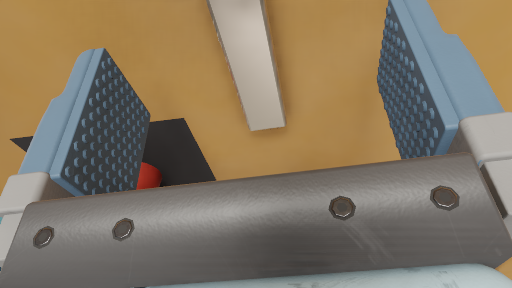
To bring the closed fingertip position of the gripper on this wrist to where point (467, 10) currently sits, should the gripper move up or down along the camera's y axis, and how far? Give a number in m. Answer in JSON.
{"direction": "up", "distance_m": 0.026}

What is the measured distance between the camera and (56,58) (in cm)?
15.8

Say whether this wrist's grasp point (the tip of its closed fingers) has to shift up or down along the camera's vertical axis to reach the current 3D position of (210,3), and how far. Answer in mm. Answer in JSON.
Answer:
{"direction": "up", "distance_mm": 23}

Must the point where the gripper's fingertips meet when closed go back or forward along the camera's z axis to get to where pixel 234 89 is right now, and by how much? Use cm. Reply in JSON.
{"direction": "forward", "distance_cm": 4.9}

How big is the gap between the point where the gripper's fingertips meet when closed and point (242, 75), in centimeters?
3.0

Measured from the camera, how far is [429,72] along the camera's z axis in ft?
0.282

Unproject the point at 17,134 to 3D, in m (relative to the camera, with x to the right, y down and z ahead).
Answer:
(-0.142, -0.006, 0.204)

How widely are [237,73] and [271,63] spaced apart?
0.054 feet

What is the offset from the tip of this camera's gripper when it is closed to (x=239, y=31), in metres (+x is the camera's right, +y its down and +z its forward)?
(-0.004, -0.016, 0.010)

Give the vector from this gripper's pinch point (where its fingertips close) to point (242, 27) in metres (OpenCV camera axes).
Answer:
(-0.003, -0.017, 0.009)

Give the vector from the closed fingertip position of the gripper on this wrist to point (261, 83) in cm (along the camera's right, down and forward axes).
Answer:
(0.5, 0.1, 3.5)

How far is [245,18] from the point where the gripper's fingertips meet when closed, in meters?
0.020

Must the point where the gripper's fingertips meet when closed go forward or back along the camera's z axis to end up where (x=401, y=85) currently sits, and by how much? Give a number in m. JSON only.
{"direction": "back", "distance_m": 0.025}

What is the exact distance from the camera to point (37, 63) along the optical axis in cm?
16.0

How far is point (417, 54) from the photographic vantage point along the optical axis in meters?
0.090

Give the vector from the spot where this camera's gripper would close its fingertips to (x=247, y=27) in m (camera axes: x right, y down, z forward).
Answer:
(-0.001, -0.017, 0.009)

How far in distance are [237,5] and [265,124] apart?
7.4cm

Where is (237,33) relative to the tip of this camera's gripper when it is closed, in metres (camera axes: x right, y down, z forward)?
(-0.005, -0.015, 0.011)

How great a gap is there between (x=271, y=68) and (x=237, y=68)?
0.050ft

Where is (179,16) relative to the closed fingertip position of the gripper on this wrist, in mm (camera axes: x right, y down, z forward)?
(-29, -23, 13)
